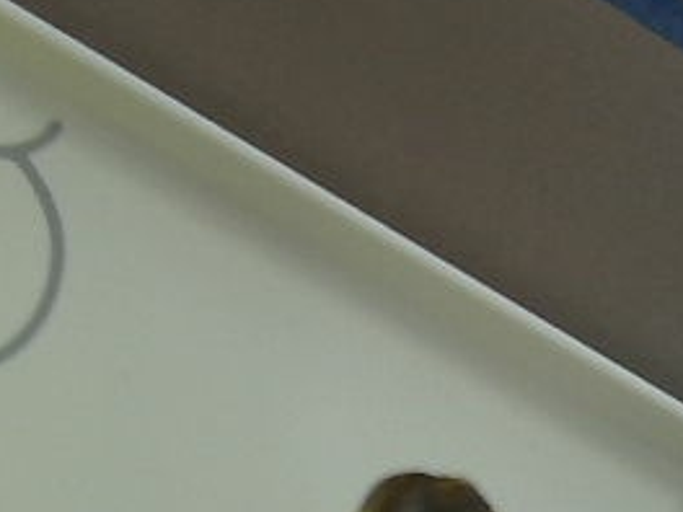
From the lens, the spot at pixel [303, 407] is about 0.219 m away.
From the lens, the spot at pixel [91, 461] is about 0.212 m away.
From the lens, the spot at pixel [45, 65] is about 0.220 m away.
From the lens, the spot at pixel [270, 3] is about 0.233 m away.
